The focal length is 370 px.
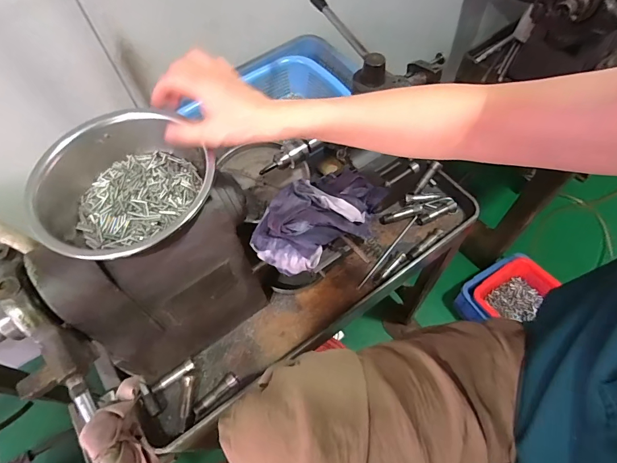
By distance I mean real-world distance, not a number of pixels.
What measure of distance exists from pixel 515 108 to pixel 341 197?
0.213 meters

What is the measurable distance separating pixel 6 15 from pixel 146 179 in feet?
1.443

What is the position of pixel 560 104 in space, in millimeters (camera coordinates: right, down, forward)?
(191, -96, 282)

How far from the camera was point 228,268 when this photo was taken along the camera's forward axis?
50.7 centimetres

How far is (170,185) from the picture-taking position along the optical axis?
419mm

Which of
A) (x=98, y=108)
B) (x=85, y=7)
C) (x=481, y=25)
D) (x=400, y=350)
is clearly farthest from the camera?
(x=481, y=25)

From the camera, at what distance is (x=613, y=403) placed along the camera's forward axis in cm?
24.0

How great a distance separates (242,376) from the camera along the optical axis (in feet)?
1.936

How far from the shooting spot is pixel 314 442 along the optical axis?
324mm

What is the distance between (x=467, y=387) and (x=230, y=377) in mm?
355

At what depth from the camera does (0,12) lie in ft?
1.898

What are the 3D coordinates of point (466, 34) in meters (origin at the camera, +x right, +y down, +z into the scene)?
(0.535, -0.666, 1.261)

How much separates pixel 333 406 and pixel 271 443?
65mm

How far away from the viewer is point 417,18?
114.3 cm

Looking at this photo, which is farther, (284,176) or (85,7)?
(85,7)

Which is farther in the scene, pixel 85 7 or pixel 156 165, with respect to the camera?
pixel 85 7

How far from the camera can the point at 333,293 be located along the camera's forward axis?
2.169 feet

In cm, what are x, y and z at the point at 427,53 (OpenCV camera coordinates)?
(39.9, -59.4, 123.9)

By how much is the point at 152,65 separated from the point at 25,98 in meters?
0.235

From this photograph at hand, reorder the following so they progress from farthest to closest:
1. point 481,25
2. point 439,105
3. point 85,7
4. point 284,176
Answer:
point 481,25, point 85,7, point 284,176, point 439,105

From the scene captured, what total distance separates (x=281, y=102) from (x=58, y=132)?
1.984 feet

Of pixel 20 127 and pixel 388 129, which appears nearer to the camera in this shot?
pixel 388 129

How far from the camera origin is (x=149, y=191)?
413mm
